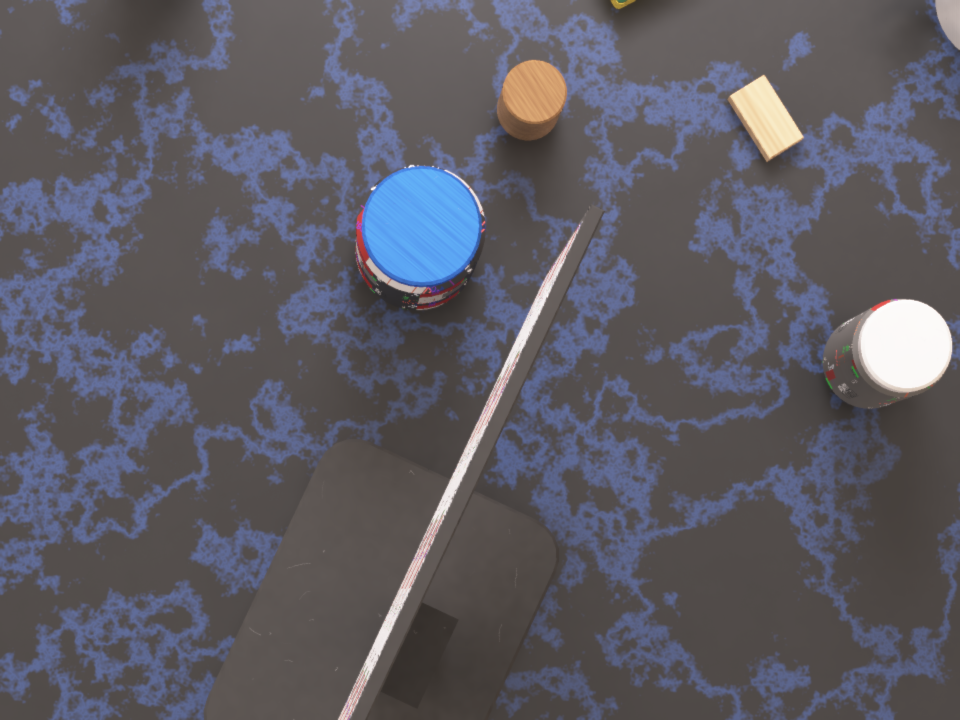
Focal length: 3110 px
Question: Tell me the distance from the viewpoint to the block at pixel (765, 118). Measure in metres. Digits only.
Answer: 2.04

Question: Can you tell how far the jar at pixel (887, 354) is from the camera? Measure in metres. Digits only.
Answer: 1.91

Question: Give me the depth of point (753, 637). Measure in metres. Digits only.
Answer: 2.03

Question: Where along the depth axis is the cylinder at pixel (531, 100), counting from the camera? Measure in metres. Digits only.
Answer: 1.98

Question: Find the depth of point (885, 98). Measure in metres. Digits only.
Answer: 2.06

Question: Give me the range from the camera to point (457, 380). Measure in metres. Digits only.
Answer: 2.04

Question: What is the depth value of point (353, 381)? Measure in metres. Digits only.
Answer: 2.03

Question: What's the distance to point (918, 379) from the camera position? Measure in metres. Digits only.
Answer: 1.90

